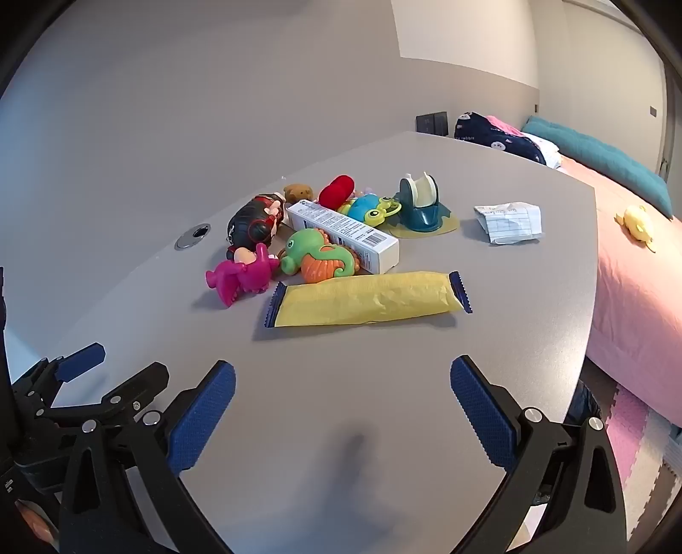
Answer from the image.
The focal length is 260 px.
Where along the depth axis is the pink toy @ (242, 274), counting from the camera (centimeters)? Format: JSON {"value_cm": 21}
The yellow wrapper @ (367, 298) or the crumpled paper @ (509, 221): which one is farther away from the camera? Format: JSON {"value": "crumpled paper"}
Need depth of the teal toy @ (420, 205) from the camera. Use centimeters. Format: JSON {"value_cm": 25}
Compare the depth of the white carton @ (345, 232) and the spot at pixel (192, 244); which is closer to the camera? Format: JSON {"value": "white carton @ (345, 232)"}
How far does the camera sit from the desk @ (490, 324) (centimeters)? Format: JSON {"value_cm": 17}
